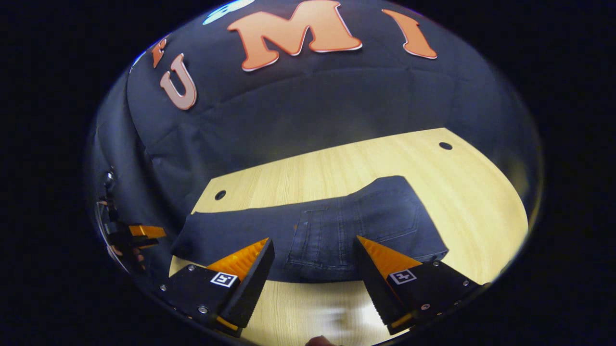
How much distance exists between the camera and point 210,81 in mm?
336

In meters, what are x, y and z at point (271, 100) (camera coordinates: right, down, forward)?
(-0.116, -0.268, 0.416)

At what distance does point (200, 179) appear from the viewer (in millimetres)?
687

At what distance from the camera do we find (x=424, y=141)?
1.394ft

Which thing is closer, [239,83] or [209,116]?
[239,83]

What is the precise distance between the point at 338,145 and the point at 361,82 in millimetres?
269

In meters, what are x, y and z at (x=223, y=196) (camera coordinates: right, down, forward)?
(-0.325, 0.084, 0.515)

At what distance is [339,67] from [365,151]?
1.038 ft

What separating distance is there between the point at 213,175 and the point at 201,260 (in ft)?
1.683

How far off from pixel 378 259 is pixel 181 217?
3.361 feet

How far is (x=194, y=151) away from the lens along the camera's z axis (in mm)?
558

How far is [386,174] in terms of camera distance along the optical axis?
0.375 metres

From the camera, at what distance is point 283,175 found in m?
0.510

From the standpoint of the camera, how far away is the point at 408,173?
348 millimetres

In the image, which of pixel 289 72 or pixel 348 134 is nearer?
pixel 289 72

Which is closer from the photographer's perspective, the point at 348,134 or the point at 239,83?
the point at 239,83

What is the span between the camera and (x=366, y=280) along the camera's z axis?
94 mm

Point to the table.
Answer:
[471, 192]
